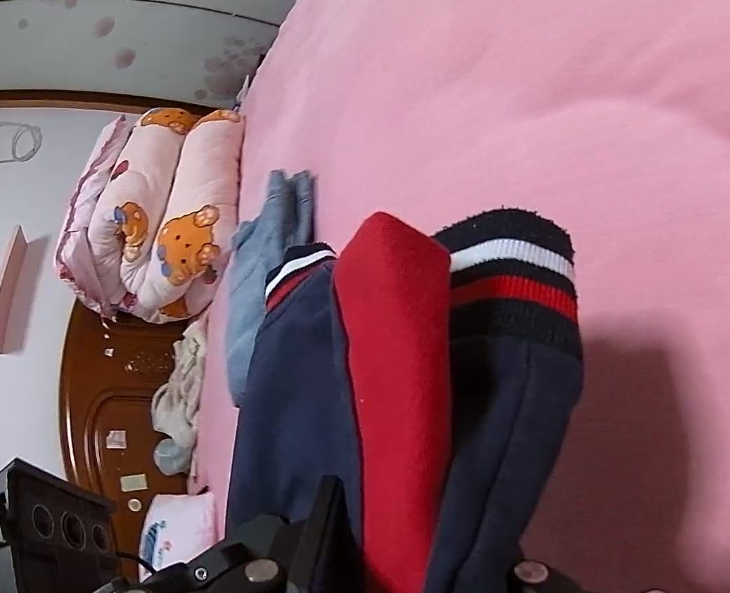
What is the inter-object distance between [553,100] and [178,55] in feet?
7.304

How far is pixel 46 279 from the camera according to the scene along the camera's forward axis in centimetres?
139.2

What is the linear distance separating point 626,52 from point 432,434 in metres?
0.228

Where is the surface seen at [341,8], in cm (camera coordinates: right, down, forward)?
(-5.3, -54.8, 67.9)

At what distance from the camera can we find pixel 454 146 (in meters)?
0.305

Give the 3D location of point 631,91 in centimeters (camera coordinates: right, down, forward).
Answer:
(13.3, -11.4, 17.5)

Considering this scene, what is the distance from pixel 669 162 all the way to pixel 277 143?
2.695ft

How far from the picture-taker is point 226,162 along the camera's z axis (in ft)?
4.008

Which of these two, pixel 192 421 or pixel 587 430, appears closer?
pixel 587 430

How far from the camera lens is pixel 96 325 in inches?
51.90

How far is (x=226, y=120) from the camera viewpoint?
128.2 centimetres

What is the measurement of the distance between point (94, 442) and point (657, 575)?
1.493 meters

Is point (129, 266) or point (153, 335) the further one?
point (153, 335)

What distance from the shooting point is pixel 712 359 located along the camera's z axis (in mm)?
129

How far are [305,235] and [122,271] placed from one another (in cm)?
96.4

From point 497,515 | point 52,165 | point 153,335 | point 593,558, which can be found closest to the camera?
point 497,515

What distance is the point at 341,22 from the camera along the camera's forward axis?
0.653 meters

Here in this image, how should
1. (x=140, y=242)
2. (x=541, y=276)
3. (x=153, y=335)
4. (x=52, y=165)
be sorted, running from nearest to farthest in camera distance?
(x=541, y=276)
(x=140, y=242)
(x=153, y=335)
(x=52, y=165)

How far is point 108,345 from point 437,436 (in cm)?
153.2

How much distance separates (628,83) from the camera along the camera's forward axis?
0.176m

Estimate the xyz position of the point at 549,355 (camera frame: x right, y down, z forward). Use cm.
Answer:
(4.1, 1.2, 8.9)

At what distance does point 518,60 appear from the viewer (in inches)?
9.98

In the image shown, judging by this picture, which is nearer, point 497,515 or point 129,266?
point 497,515
